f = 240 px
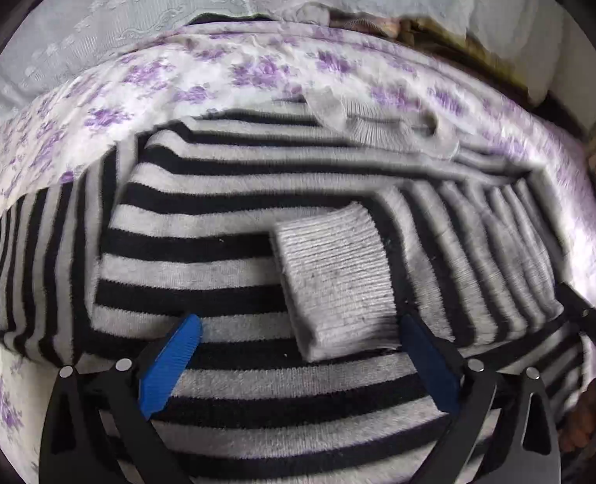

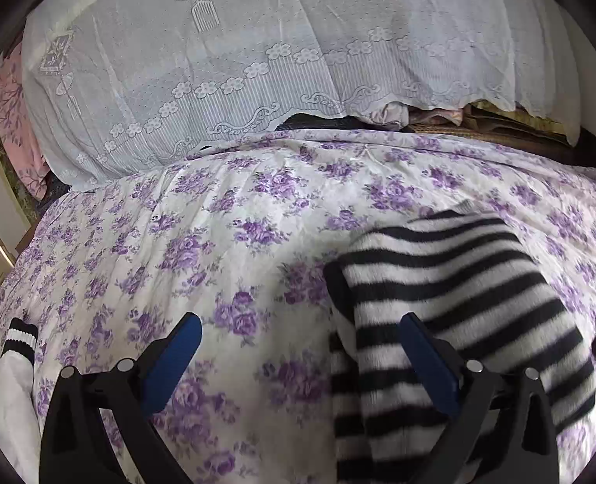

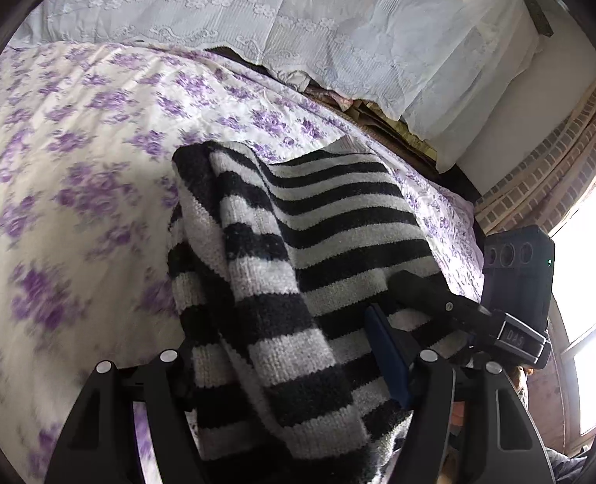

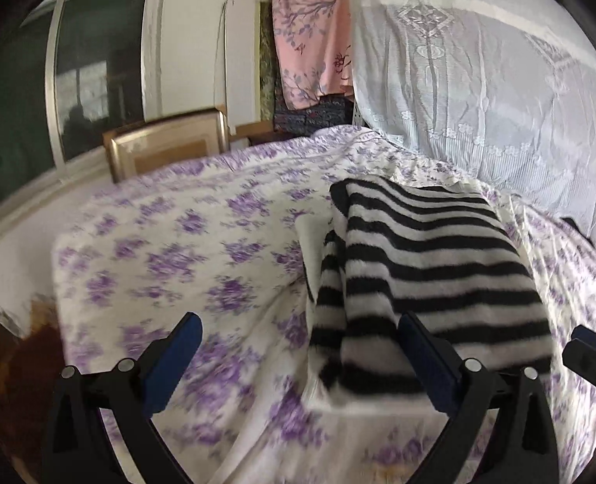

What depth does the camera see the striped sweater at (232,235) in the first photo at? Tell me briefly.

Estimated at 11.5 centimeters.

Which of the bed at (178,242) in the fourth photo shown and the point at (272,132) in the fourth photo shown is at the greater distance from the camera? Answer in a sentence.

My answer is the point at (272,132) in the fourth photo shown.

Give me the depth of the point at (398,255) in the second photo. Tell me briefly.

16.7 centimeters from the camera.

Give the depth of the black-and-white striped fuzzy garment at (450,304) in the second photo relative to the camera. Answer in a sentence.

The depth is 13.4 centimeters.

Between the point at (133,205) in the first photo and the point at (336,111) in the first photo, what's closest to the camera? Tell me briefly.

Looks like the point at (133,205) in the first photo.

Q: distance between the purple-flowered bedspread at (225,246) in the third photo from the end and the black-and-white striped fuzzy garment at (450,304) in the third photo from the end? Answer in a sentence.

I get 21.6 centimeters.

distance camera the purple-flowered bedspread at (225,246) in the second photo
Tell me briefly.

24.6 centimeters from the camera.

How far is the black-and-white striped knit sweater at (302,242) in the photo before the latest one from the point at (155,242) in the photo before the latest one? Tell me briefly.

Around 11.5 centimeters.

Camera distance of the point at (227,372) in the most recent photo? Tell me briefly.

About 15.9 centimeters.

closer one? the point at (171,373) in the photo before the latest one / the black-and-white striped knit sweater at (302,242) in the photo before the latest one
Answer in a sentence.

It looks like the point at (171,373) in the photo before the latest one is nearer.

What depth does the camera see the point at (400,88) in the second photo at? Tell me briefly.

Roughly 40.2 centimeters from the viewpoint.

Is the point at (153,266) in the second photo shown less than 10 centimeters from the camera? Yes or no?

no

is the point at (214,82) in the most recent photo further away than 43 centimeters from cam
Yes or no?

yes

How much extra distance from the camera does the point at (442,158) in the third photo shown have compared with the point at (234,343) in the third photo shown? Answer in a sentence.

The gap is 75.0 centimeters.

